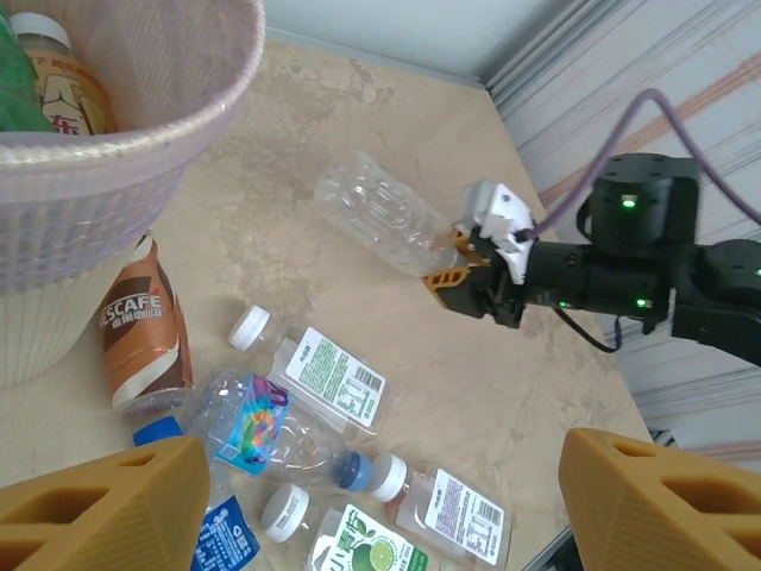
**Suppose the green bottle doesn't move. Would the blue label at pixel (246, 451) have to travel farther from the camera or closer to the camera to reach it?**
closer

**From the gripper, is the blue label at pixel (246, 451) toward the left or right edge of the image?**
left

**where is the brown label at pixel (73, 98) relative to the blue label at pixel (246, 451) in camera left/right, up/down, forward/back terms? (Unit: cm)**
5.9 left, 21.7 up and 10.5 back

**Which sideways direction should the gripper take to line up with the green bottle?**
left

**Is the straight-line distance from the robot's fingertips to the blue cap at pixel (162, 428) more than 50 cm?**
No.

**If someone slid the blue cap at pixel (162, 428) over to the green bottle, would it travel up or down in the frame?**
up

